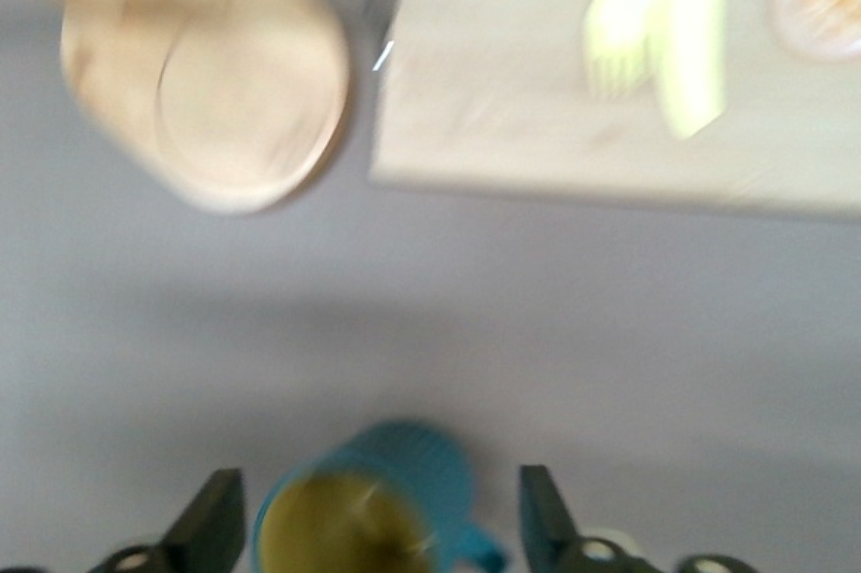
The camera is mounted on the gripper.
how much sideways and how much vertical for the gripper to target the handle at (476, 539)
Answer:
Right 4.2 centimetres, down 9.1 centimetres.
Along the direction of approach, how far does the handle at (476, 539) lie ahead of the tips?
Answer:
12.1 centimetres.
